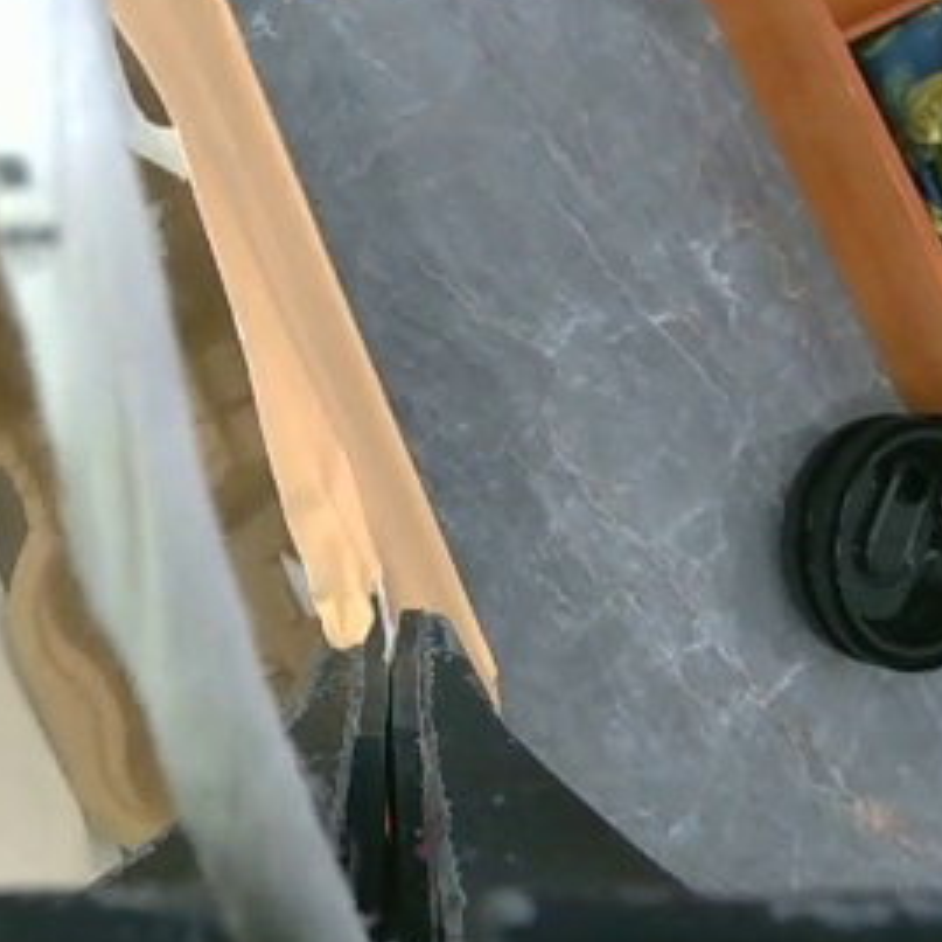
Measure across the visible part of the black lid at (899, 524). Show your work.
Real span ≈ 8.7 cm
Endpoints: (899, 418), (899, 670)
Span in pixels = 670 − 418 = 252 px
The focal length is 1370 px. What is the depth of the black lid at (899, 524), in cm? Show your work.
Distance from the camera = focal length × real span ÷ span in pixels = 1370 × 8.7 ÷ 252 = 47.3 cm
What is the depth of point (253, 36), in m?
0.446
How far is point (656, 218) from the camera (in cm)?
49.1
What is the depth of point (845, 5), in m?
0.525
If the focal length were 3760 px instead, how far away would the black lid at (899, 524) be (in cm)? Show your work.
Distance from the camera = focal length × real span ÷ span in pixels = 3760 × 8.7 ÷ 252 = 129.8 cm
